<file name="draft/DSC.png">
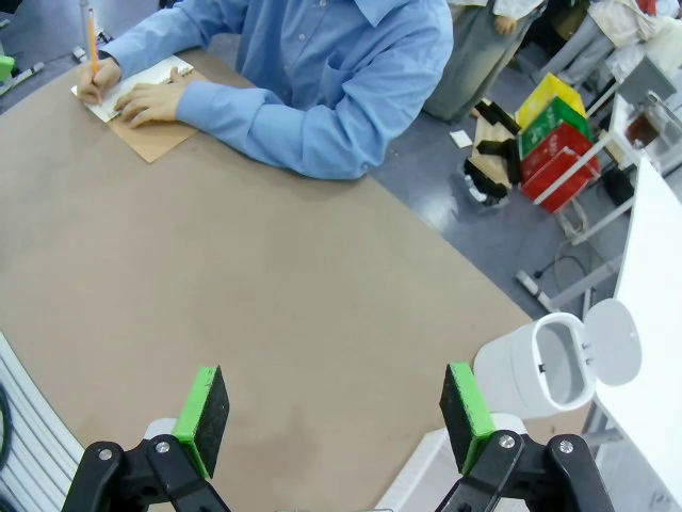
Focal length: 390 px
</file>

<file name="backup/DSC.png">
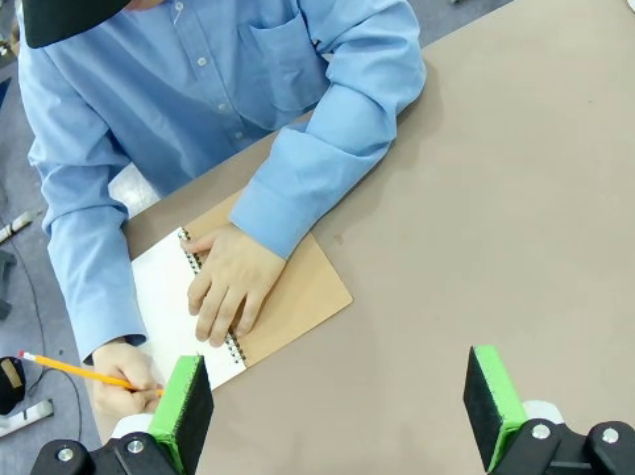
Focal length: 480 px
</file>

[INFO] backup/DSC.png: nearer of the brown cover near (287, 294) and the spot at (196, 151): brown cover near (287, 294)
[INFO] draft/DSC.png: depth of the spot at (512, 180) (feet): 7
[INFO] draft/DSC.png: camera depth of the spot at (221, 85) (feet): 2
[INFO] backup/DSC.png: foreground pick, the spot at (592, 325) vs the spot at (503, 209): spot at (592, 325)
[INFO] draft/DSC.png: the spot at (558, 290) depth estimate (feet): 6
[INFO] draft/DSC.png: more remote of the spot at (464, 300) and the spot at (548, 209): spot at (548, 209)
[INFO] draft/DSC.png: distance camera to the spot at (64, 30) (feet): 6
